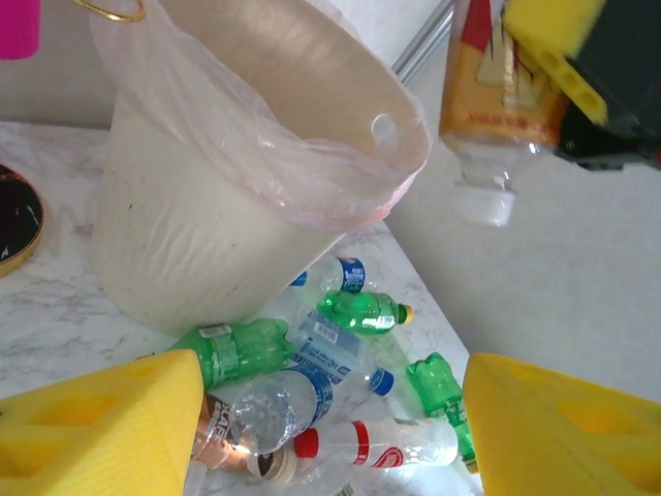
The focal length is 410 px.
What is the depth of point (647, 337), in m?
0.594
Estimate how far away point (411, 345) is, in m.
0.651
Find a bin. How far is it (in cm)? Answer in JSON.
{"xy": [176, 237], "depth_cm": 32.0}
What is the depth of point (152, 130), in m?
0.268
